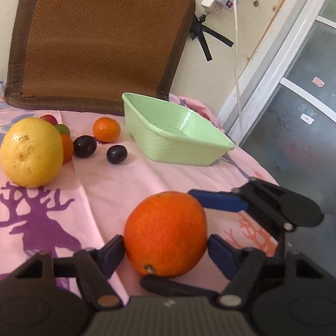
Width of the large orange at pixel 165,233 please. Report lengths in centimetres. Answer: 6 centimetres
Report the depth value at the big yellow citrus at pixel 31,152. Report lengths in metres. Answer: 0.14 metres
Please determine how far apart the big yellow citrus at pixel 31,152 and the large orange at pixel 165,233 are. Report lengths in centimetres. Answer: 12 centimetres
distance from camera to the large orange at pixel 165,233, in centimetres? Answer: 12 centimetres
